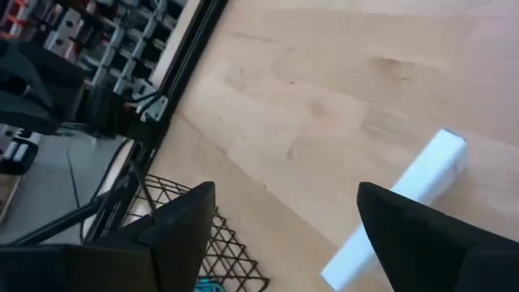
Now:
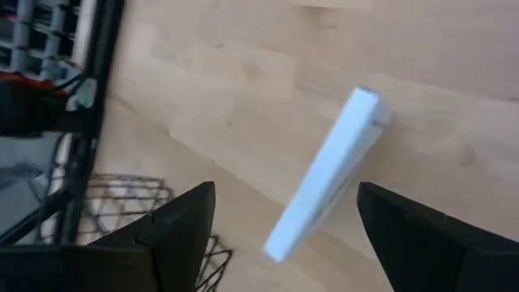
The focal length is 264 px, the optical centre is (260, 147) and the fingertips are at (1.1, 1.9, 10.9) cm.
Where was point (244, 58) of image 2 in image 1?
[312, 96]
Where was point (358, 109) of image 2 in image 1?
[441, 148]
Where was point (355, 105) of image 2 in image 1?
[438, 144]
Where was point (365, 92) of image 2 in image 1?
[450, 135]
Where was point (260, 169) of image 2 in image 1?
[314, 204]
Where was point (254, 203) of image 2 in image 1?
[302, 235]
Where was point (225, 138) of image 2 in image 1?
[282, 168]
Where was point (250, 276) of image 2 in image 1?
out of view
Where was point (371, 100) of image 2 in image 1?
[457, 142]
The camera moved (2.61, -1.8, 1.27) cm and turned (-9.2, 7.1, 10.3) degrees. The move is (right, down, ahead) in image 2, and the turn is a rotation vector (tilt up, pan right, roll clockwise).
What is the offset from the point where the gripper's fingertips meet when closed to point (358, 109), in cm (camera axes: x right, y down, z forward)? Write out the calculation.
Same point in image 1: (441, 148)
Lens distortion: small
Corrected for the turn = (441, 148) rotated by (9.2, -7.1, -10.3) degrees = (394, 79)
Parallax in x = 394 - 358 = 36 px
Pixels from centre = 394 - 260 = 134 px
Depth = (focal length * move right - pixels from centre * move ahead) / parallax = (264 * 2.61 - 134 * 1.27) / 36 = (689.04 - 170.18) / 36 = 518.86 / 36 = 14.4 cm
Right of the camera = (x - centre x) * depth / focal length = (358 - 260) * 14.4 / 264 = 5.3 cm
Down from the camera = (y - centre y) * depth / focal length = (109 - 147) * 14.4 / 264 = -2.1 cm
Offset = (right, down, depth) - fingertips = (5.3, -2.1, 14.4) - (1.1, 1.9, 10.9) = (4.2, -4.0, 3.5) cm
Would closing now pinch that exact spot? no
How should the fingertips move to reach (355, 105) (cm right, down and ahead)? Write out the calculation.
Same point in image 1: (438, 144)
Lens distortion: small
Corrected for the turn = (438, 144) rotated by (9.2, -7.1, -10.3) degrees = (391, 75)
Parallax in x = 391 - 355 = 36 px
Pixels from centre = 391 - 260 = 131 px
Depth = (focal length * move right - pixels from centre * move ahead) / parallax = (264 * 2.61 - 131 * 1.27) / 36 = (689.04 - 166.37) / 36 = 522.67 / 36 = 14.5 cm
Right of the camera = (x - centre x) * depth / focal length = (355 - 260) * 14.5 / 264 = 5.2 cm
Down from the camera = (y - centre y) * depth / focal length = (105 - 147) * 14.5 / 264 = -2.3 cm
Offset = (right, down, depth) - fingertips = (5.2, -2.3, 14.5) - (1.1, 1.9, 10.9) = (4.1, -4.2, 3.6) cm
Would closing now pinch that exact spot? no
